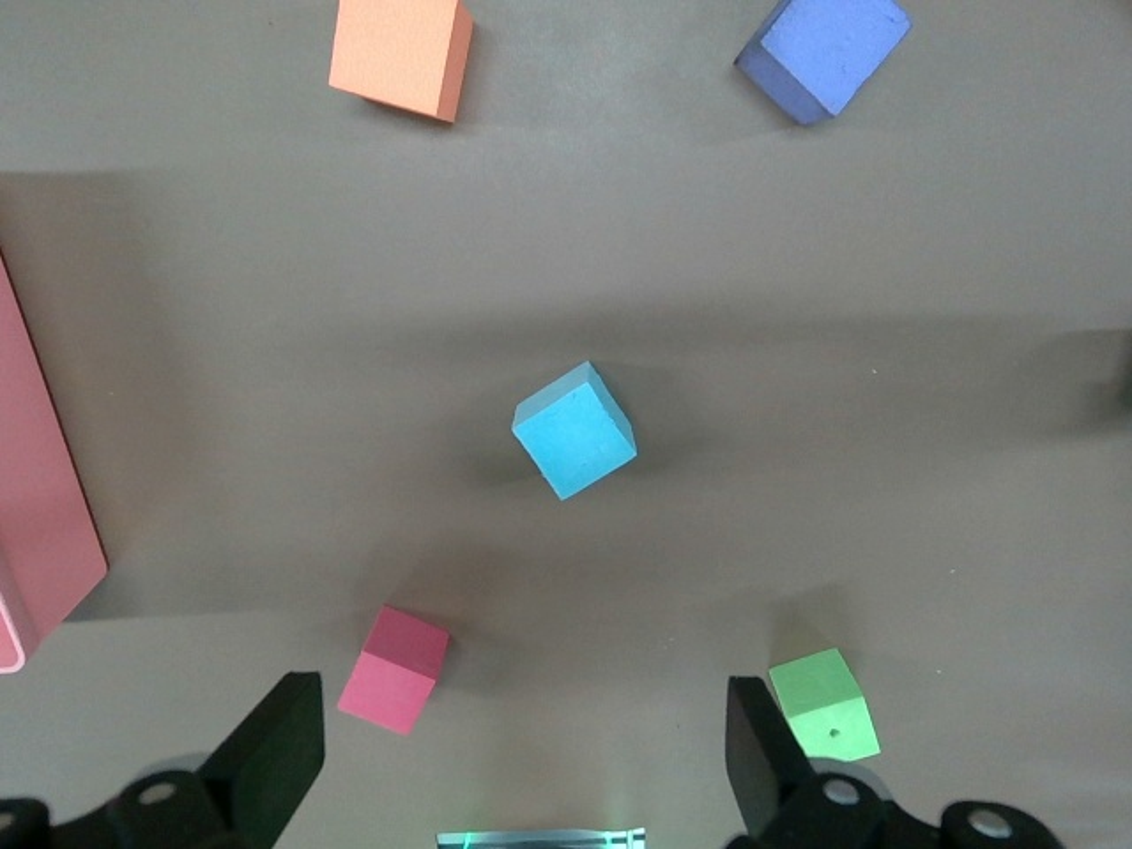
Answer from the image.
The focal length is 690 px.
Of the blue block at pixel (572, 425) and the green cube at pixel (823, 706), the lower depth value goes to the blue block.
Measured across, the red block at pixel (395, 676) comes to 5.7cm.
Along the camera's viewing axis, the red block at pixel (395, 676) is 50.6cm out.
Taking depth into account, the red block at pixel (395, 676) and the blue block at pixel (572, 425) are 23.8cm apart.
